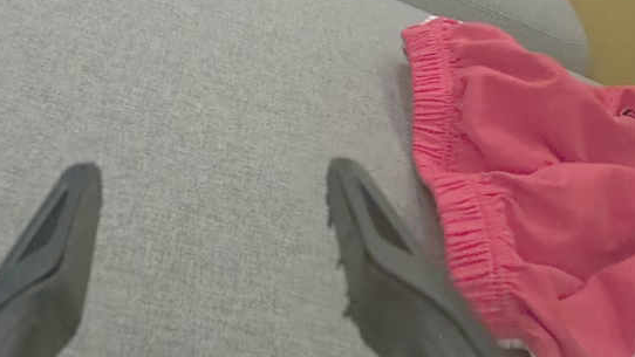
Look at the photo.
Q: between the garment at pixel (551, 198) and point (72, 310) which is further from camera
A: The garment at pixel (551, 198) sits farther back.
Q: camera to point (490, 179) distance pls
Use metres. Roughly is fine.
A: 0.23 metres or so.
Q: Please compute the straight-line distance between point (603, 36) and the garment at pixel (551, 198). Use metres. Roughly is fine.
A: That's roughly 0.63 metres.
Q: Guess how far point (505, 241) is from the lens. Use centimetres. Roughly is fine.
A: It's 21 centimetres away.
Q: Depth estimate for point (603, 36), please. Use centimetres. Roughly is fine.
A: The camera is 76 centimetres from point (603, 36).
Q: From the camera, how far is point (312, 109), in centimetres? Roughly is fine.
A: 26 centimetres.
